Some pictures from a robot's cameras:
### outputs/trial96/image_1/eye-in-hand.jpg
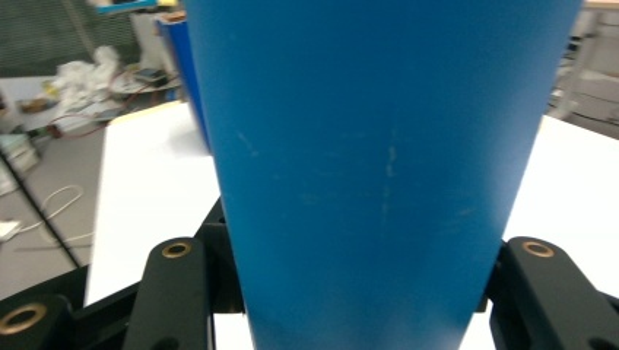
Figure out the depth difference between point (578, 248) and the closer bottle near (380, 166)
That's about 202mm.

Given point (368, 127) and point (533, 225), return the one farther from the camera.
I think point (533, 225).

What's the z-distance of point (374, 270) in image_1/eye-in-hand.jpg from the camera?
That's 55mm.

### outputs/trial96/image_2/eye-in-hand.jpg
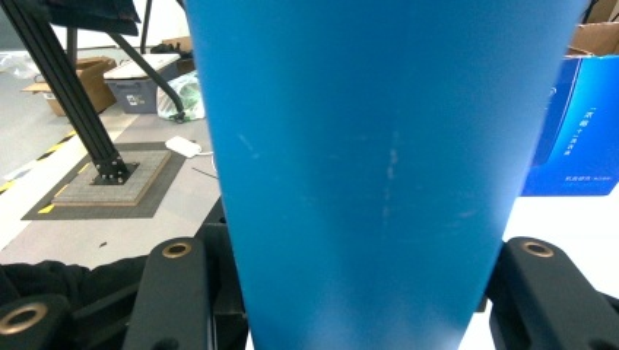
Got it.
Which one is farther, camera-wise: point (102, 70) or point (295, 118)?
I'd go with point (102, 70).

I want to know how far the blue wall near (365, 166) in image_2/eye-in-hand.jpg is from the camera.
44mm from the camera.

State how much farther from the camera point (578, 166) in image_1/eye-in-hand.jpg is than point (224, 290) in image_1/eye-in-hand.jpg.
About 242mm further away.

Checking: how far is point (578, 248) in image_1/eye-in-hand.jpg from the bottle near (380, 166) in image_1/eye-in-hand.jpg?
My estimate is 291mm.

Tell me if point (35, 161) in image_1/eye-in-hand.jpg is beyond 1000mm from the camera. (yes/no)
Yes.

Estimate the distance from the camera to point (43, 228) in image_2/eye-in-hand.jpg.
Maybe 1385mm.

